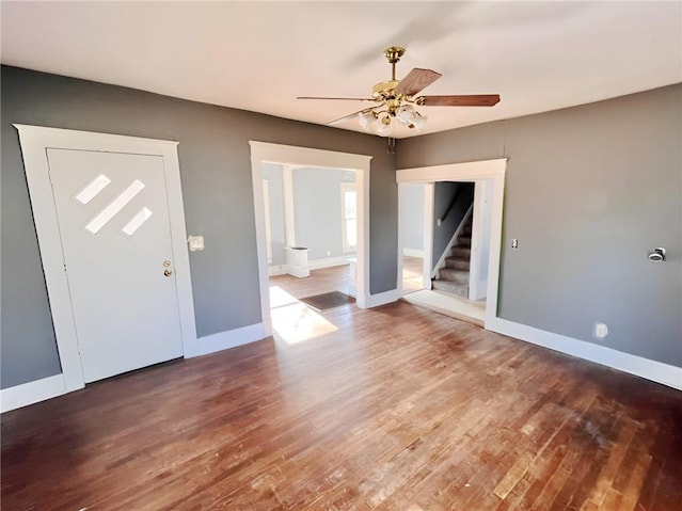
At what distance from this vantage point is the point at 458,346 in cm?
349

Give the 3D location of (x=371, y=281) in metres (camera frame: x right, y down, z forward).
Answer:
(0.48, 0.40, 4.82)

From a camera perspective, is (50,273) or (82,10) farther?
(50,273)

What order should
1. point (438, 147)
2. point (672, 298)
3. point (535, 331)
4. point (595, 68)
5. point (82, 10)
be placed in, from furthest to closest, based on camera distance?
point (438, 147) > point (535, 331) > point (672, 298) > point (595, 68) > point (82, 10)

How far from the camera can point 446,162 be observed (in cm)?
423

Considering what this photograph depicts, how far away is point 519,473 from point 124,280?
3399 mm

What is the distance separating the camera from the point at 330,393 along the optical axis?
265cm

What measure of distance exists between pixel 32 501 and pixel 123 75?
283cm

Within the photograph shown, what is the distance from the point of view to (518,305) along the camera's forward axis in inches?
145

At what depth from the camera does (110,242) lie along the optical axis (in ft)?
9.02

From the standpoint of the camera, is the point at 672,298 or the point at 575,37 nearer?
the point at 575,37

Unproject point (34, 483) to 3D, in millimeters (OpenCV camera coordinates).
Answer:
(-1799, 1340, 1812)

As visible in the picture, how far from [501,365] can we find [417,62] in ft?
9.27

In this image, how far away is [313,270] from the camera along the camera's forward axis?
7.50 metres

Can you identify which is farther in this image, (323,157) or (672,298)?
(323,157)

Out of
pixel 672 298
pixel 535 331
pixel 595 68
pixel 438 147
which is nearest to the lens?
pixel 595 68

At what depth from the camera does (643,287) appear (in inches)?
111

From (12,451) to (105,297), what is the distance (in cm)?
118

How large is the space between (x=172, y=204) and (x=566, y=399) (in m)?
3.90

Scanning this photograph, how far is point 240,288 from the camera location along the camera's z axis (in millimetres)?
3538

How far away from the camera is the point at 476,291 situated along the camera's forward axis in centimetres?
518

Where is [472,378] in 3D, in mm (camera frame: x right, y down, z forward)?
(1209, 1132, 2845)

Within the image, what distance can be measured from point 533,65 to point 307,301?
412 centimetres
